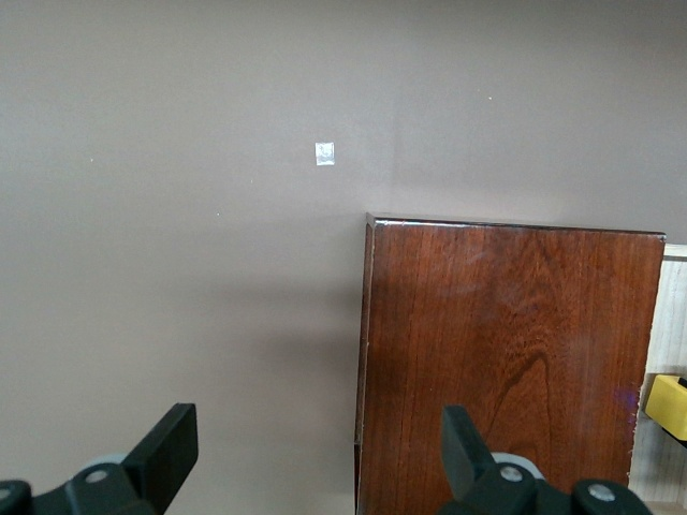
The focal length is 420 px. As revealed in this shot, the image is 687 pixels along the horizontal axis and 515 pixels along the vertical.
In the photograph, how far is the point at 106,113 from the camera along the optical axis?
548 mm

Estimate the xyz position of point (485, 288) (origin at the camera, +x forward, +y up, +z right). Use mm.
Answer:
(367, -23, 123)

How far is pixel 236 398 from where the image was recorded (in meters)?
0.601

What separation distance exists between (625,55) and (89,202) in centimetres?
74.1

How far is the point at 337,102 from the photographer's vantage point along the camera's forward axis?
1.796ft

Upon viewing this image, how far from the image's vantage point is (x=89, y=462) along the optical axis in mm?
613

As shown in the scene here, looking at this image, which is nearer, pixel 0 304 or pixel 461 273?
pixel 461 273

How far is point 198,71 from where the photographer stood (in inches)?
21.30

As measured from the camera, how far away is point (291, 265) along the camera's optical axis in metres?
0.576

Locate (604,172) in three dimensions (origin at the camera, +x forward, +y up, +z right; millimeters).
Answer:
(561, 122, 351)

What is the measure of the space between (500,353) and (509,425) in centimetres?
7.1

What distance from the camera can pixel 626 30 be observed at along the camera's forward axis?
1.759ft

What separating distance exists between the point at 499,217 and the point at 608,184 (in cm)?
15.4

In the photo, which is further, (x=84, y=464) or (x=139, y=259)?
(x=84, y=464)

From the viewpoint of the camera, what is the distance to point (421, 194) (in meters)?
0.564

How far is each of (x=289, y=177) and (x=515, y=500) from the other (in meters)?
0.509

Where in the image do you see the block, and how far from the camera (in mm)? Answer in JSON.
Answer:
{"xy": [668, 406], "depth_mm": 441}

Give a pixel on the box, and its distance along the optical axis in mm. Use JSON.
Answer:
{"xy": [505, 354], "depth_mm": 376}

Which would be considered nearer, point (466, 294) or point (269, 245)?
point (466, 294)

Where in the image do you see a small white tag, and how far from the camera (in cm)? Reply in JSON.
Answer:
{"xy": [323, 155], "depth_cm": 55.7}
